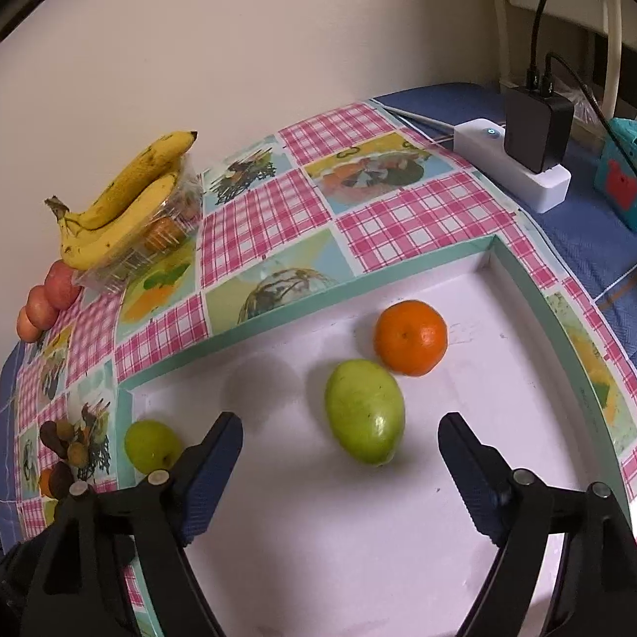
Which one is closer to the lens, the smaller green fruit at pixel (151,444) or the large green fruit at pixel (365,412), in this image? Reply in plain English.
When the smaller green fruit at pixel (151,444) and the large green fruit at pixel (365,412) are compared by distance to the camera, the closer is the large green fruit.
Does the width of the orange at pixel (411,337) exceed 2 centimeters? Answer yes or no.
Yes
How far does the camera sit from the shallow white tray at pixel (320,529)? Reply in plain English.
Relative to the camera, the shallow white tray at pixel (320,529) sits at a depth of 14.1 centimeters.
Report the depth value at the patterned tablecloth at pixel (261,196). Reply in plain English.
The patterned tablecloth at pixel (261,196) appears at a camera distance of 28.2 centimeters.
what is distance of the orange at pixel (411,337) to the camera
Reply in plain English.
The camera is separated from the orange at pixel (411,337) by 14.2 centimeters.
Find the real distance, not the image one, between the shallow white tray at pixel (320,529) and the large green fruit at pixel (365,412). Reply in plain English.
The estimated distance from the large green fruit at pixel (365,412) to the shallow white tray at pixel (320,529) is 7.7 centimeters.
